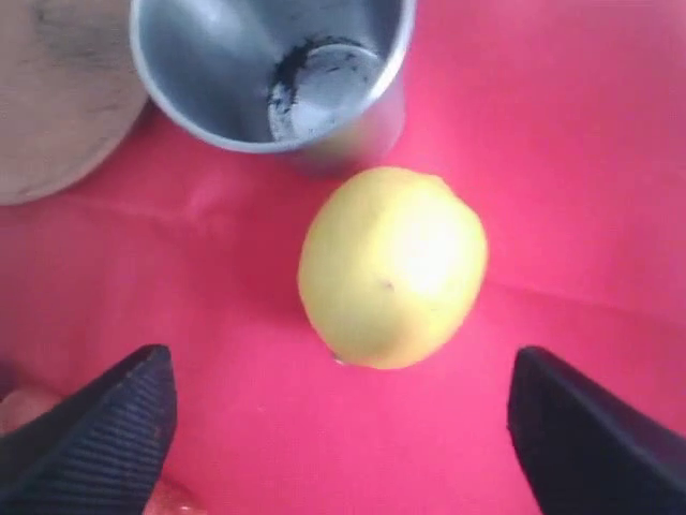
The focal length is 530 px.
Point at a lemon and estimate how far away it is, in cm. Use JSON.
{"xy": [391, 263], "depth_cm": 14.7}
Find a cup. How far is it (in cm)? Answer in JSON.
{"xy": [280, 64], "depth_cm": 21.7}
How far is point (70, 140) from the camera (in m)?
0.23
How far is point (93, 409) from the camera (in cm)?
8.6
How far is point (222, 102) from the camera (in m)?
0.18
